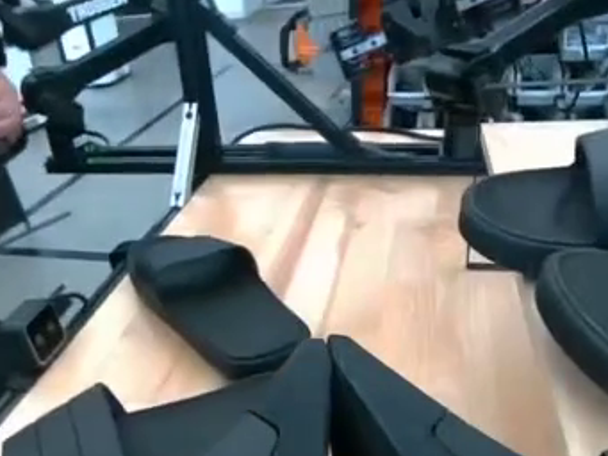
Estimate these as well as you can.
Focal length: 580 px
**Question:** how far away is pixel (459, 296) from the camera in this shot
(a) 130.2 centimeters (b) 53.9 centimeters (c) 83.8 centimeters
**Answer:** b

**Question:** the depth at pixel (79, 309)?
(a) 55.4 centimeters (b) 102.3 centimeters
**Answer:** a

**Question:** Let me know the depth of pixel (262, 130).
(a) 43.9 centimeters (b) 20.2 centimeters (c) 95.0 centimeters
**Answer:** c

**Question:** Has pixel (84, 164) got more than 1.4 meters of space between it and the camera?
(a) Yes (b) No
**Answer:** b

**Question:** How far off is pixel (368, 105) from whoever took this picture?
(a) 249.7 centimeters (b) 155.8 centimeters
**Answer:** a

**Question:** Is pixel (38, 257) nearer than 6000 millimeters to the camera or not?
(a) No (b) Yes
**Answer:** b

